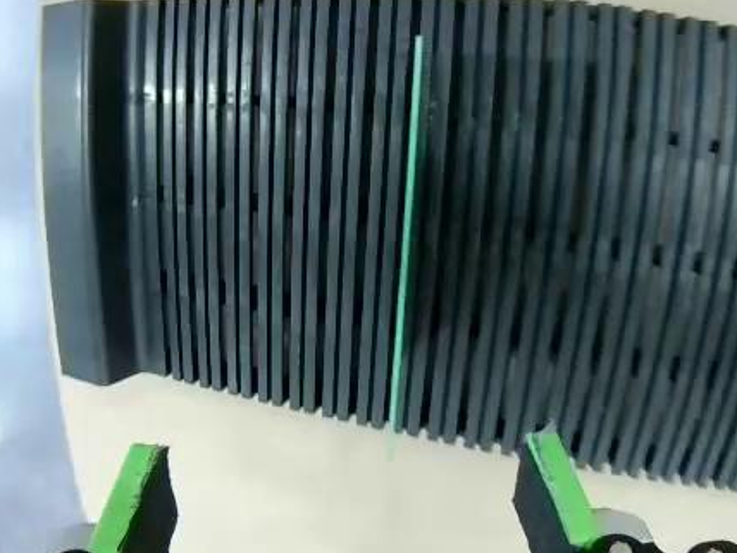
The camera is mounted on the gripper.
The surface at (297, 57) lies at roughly 23.4 cm from the camera.
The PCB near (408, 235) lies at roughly 21.9 cm from the camera.
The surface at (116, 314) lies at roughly 27.7 cm from the camera.
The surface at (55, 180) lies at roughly 25.4 cm from the camera.
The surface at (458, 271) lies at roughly 23.5 cm from the camera.
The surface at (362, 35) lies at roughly 22.1 cm from the camera.
